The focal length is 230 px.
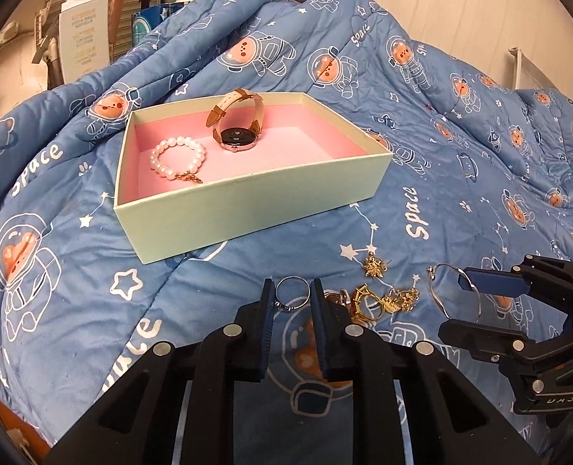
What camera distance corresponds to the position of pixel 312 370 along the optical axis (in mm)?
103

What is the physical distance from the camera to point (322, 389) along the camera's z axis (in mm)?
96

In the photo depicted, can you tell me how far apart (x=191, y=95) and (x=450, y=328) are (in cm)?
36.5

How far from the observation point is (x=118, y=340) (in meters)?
0.09

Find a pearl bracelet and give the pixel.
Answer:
(178,163)

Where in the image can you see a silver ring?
[292, 295]

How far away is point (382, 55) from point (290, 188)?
41.6 centimetres

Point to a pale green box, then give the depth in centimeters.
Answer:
(254, 208), 13.9 centimeters

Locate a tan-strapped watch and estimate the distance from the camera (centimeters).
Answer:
[237,132], 22.5 centimeters

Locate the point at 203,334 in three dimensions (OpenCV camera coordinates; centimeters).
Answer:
(-4.3, 5.3, 10.7)

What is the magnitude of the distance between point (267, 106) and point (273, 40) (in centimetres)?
13.1

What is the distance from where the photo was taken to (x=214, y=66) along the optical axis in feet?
0.83

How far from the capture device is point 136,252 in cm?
11.6

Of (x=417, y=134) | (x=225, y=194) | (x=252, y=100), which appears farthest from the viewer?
(x=417, y=134)

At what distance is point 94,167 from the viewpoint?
0.17 meters

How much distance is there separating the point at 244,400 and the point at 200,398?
0.05 m

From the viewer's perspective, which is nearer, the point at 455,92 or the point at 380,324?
the point at 380,324

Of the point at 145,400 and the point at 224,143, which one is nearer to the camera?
the point at 145,400

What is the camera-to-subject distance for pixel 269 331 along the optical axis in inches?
3.53

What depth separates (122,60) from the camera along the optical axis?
205 millimetres

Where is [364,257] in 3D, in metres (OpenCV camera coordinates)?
(0.055, 0.018, 0.159)
